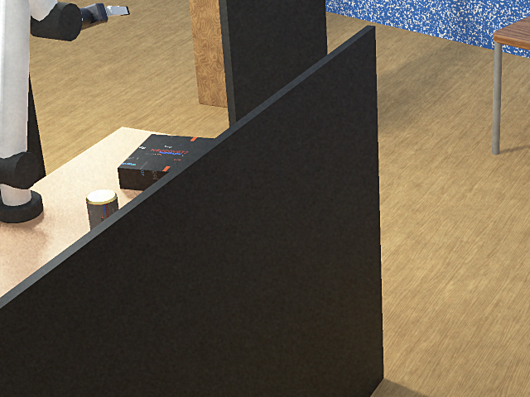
Tell me if the spot at pixel (241, 2) is farther away than the spot at pixel (176, 139). (Y/N)
Y.

Which one is more distant from the lens: the spot at pixel (199, 138) or the spot at pixel (163, 272)?
The spot at pixel (199, 138).

how far away is the spot at pixel (11, 197) from the camera in this shot
Measure in meters.
Roughly 2.62m.

Determine whether the spot at pixel (178, 126) or the spot at pixel (109, 209) is closer to the camera.
The spot at pixel (109, 209).

